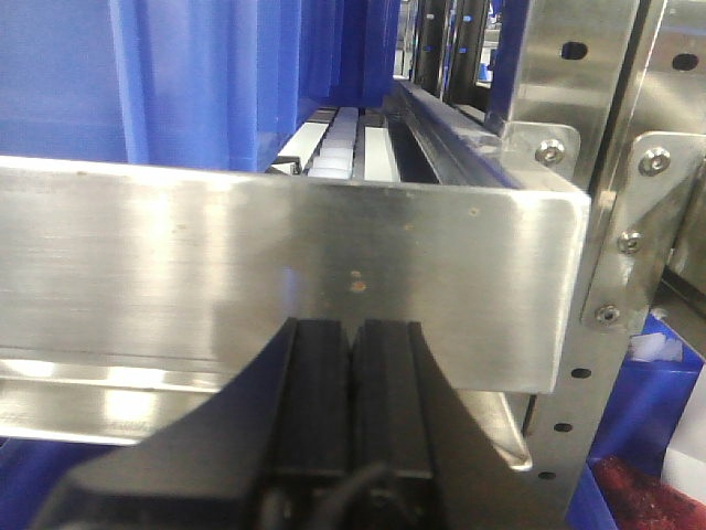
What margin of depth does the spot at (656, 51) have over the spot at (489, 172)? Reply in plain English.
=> 0.043 m farther.
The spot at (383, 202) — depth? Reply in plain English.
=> Around 0.171 m.
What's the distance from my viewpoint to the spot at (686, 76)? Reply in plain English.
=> It's roughly 0.269 m from the lens.
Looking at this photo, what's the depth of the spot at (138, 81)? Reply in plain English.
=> It's 0.191 m away.
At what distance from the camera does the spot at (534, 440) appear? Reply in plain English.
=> I'd say 0.380 m.
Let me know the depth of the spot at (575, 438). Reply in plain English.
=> The spot at (575, 438) sits about 0.376 m away.
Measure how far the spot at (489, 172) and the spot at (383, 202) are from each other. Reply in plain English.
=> approx 0.070 m
